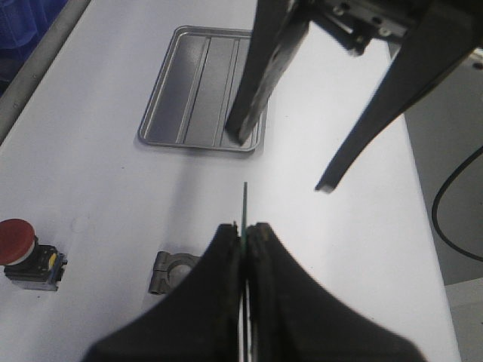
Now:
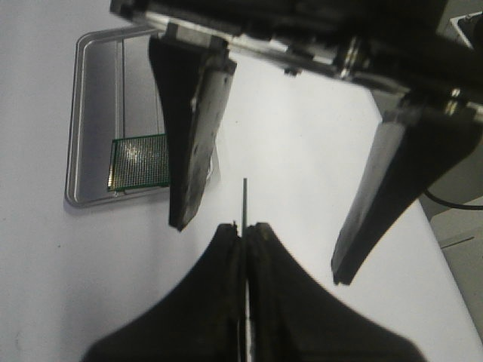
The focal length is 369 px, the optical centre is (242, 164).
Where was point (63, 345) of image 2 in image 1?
[107, 237]
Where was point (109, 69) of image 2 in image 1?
[195, 55]
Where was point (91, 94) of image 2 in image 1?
[176, 69]
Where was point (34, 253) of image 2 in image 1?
[102, 168]
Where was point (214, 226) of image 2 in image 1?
[248, 186]
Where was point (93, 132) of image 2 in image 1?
[170, 95]
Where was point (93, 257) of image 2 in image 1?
[147, 182]
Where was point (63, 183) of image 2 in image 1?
[138, 125]
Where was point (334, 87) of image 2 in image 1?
hidden
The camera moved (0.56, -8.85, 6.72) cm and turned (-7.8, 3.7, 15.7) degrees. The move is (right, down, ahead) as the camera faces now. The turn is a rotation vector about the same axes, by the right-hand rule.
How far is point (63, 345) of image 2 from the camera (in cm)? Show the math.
Match in image 1: (107, 237)
Lens distortion: small
Without the rotation = (107, 237) rotated by (7.8, -3.7, -15.7) degrees = (101, 224)
Disparity in y = 224 - 345 = -121 px
Pixels from centre = 224 - 164 = 60 px
Depth = (focal length · move down - pixels from centre · move ahead) / disparity = (369 · (-8.85) - 60 · 6.72) / (-121) = (-3265.65 - 403.2) / (-121) = -3668.85 / (-121) = 30.3 cm
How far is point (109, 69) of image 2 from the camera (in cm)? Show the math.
Match in image 1: (195, 55)
Lens distortion: small
Without the rotation = (195, 55) rotated by (7.8, -3.7, -15.7) degrees = (131, 18)
Disparity in y = 18 - 69 = -51 px
Pixels from centre = 18 - 164 = -146 px
Depth = (focal length · move down - pixels from centre · move ahead) / disparity = (369 · (-8.85) - (-146) · 6.72) / (-51) = (-3265.65 - (-981.12)) / (-51) = -2284.53 / (-51) = 44.8 cm
